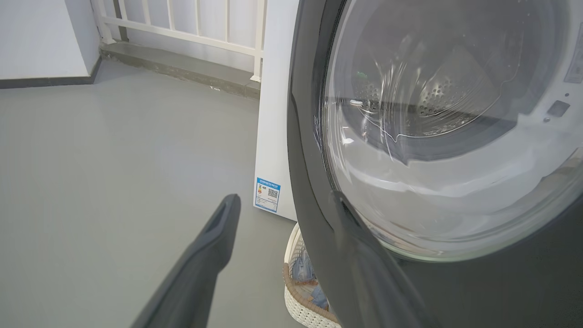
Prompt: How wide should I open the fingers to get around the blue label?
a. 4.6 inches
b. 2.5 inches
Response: b

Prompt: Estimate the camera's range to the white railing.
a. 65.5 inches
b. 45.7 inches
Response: b

